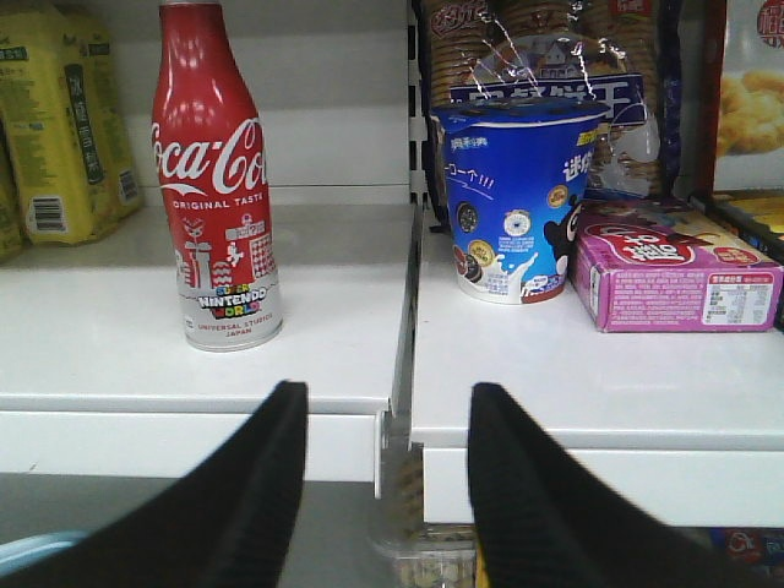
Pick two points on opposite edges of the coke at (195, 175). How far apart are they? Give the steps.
Actual size ≈ 4.9 cm
Edges: (159, 181), (264, 165)
Apparent size = √((264 − 159)² + (181 − 165)²) = 106 px
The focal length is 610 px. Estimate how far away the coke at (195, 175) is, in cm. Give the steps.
Distance = focal length × actual size ÷ apparent size = 610 × 4.9 ÷ 106 = 28.2 cm
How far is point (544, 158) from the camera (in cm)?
31.3
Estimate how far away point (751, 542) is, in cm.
51.6
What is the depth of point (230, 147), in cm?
28.0
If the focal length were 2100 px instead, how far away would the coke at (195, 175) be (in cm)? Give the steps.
Distance = focal length × actual size ÷ apparent size = 2100 × 4.9 ÷ 106 = 97.1 cm
